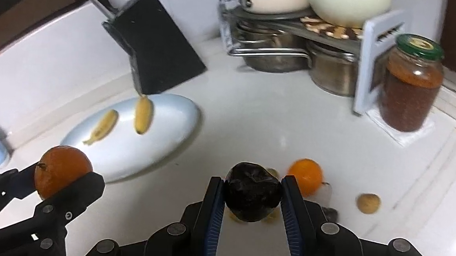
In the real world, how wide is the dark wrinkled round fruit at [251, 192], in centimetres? Roughly 2.9 cm.
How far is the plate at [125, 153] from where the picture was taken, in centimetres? Estimated at 38.1 cm.
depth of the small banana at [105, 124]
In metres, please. Its depth is about 0.420 m.
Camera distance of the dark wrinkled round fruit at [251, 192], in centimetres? Roughly 11.1 cm.
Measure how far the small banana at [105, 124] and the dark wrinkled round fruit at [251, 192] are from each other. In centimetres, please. Looks like 42.5 cm.
